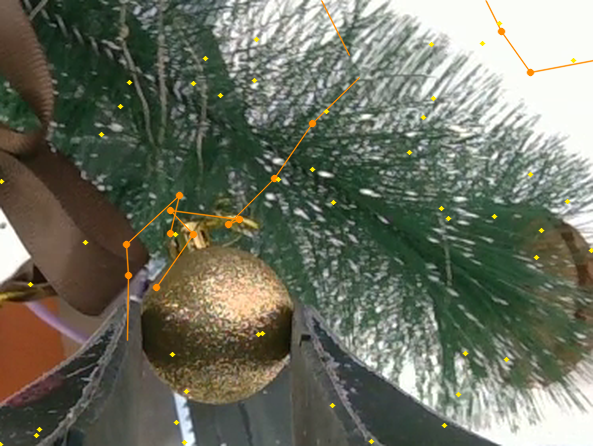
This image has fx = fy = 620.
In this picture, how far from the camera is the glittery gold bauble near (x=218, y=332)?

14 centimetres

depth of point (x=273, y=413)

43 centimetres

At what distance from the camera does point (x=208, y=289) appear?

14 centimetres

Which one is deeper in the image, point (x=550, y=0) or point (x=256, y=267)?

point (x=550, y=0)

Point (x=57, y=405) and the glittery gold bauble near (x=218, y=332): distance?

5 centimetres

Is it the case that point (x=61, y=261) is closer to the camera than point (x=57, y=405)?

no

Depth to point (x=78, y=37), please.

16 centimetres

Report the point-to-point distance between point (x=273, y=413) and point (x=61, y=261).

32 centimetres

